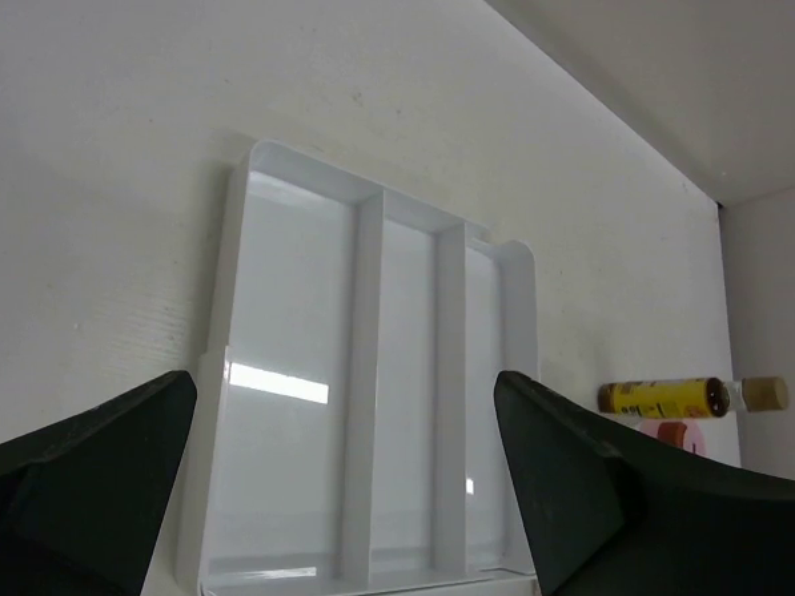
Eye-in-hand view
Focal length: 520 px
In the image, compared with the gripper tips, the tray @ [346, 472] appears lower.
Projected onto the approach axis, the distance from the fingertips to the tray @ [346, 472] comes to 6.2cm.
